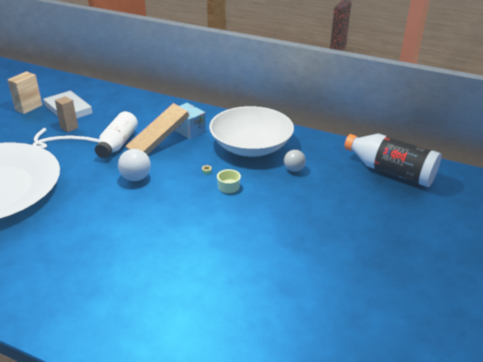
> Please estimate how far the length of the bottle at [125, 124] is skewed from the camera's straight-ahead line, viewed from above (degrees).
Approx. 14 deg
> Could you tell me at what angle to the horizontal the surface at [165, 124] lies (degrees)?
Approx. 22 deg
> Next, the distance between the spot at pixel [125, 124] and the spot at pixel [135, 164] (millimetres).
Approx. 156 millimetres
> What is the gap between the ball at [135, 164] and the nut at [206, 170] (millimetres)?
Approx. 93 millimetres
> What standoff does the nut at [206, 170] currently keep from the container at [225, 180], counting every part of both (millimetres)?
Approx. 34 millimetres
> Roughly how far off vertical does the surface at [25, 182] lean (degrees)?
Approx. 90 deg
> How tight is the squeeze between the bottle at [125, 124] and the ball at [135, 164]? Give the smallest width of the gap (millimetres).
Approx. 47 millimetres
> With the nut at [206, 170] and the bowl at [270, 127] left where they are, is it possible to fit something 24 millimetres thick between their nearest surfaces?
Yes
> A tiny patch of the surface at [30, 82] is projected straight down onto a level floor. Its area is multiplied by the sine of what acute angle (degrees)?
Approx. 0 deg
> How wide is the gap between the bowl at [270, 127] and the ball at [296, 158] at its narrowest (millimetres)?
Approx. 21 millimetres
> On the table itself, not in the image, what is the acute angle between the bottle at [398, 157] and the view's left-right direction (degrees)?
Approx. 35 deg
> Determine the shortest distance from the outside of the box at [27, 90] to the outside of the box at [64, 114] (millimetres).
Approx. 110 millimetres
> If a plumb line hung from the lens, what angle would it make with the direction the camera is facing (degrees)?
Approx. 55 deg
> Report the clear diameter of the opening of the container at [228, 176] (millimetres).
Approx. 36 millimetres
